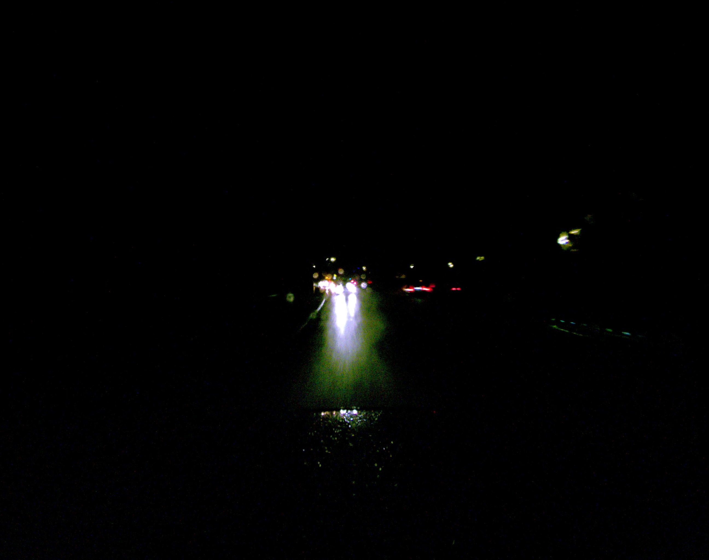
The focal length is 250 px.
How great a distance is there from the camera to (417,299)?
2017 cm

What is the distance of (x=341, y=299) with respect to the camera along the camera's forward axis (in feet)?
74.3

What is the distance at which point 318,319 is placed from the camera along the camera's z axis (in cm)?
1112

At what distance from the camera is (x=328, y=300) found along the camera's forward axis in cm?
2102

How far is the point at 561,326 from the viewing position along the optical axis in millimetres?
8153

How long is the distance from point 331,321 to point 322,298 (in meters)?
11.6

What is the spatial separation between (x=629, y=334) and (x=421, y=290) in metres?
11.7

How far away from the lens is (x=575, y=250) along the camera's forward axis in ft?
121

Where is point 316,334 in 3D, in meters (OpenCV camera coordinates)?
(-1.29, 1.66, 8.04)

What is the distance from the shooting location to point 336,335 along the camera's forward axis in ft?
25.4

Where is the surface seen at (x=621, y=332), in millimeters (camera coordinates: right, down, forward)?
(7573, 1425, 7110)

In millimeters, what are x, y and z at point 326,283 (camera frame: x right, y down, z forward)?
(-8339, 181, 69957)

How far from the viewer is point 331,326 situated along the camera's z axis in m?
9.17

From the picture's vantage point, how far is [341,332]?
811 cm
